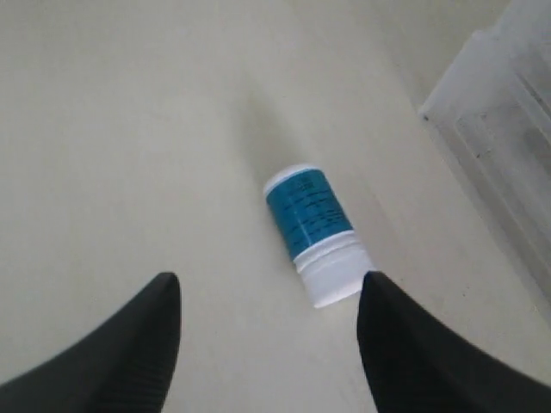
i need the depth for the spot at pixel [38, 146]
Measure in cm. Seen from the camera, the spot at pixel [38, 146] lies at a depth of 26 cm.
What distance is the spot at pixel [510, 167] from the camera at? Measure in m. The spot at pixel [510, 167] lies at roughly 0.26 m from the camera.
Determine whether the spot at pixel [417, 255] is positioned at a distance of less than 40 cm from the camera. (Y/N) Y
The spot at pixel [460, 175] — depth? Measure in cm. Relative to the camera, the spot at pixel [460, 175] sits at a depth of 29 cm.
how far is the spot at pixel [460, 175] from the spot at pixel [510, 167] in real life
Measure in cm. Measured in 3D, the distance from the spot at pixel [510, 167] to the spot at pixel [460, 175] is 3 cm.
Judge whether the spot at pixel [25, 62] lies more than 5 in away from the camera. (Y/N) Y
